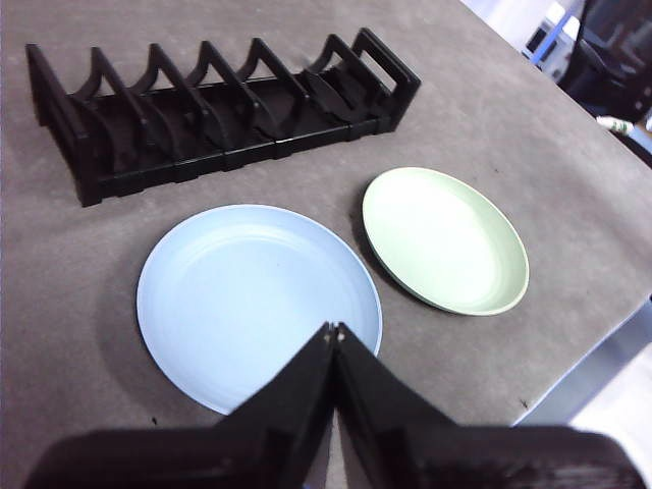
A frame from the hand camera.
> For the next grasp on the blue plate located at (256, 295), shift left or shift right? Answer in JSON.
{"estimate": "left"}
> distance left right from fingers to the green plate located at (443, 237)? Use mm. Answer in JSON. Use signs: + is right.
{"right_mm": 127}
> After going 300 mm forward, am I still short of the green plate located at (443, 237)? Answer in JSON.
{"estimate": true}
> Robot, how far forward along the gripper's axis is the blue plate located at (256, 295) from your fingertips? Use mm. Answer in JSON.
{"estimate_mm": 243}
